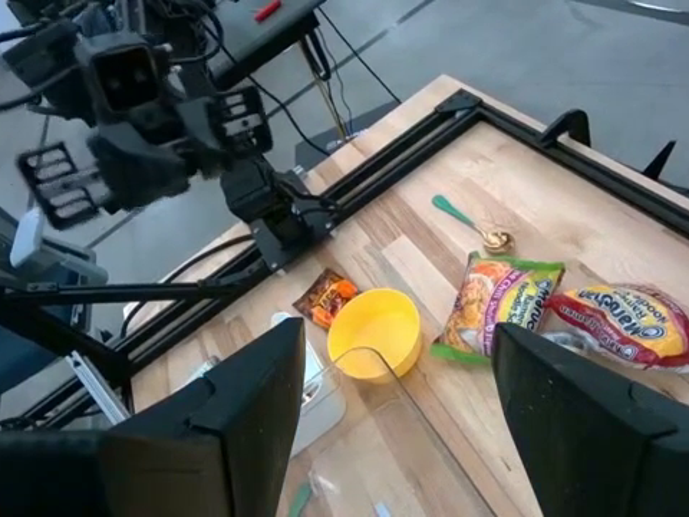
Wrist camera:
What is the distance between the point at (283,33) and the bowl located at (375,333), measured point to point in inches? Number only.
=> 31.6
depth of the bowl located at (375,333)
Give it in inches. Number only.
=> 23.2
In the actual world, the point at (45,241) is how far from the point at (675,325) in inches? Number only.
=> 71.4
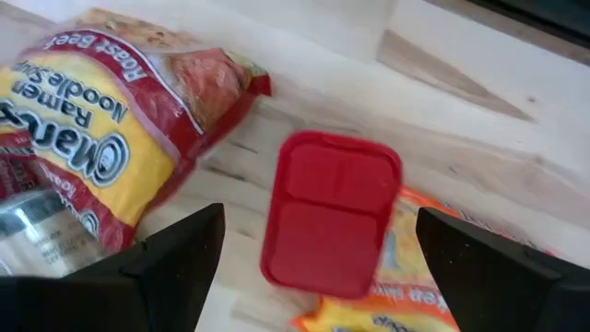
What is the distance between the red box located at (329,214) and the point at (398,294), measured point to point in inches? Number only.
=> 3.9
depth of the red box located at (329,214)
Give it in inches. Number only.
=> 4.5
In the actual world, the point at (416,107) is how far from the point at (432,299) in inches? Number only.
=> 4.5
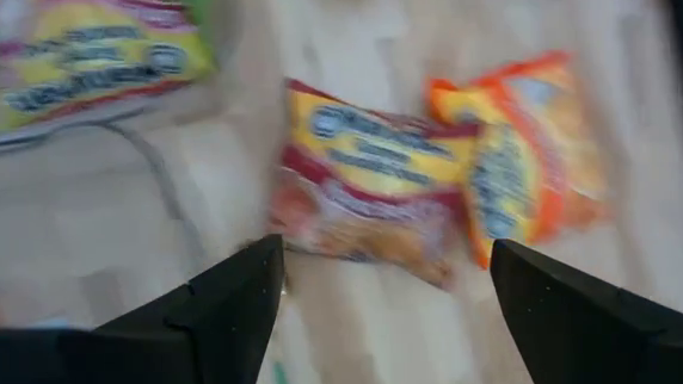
What is the distance between the orange packet located at (523,156) and the red-yellow packet located at (371,186), measured point to point in inches? Number only.
=> 4.6
depth of the point at (542,317)
Give it in inches. Number only.
=> 3.2
In the actual world, the point at (542,317) is how far from the point at (207,109) in inches? Number only.
=> 9.7
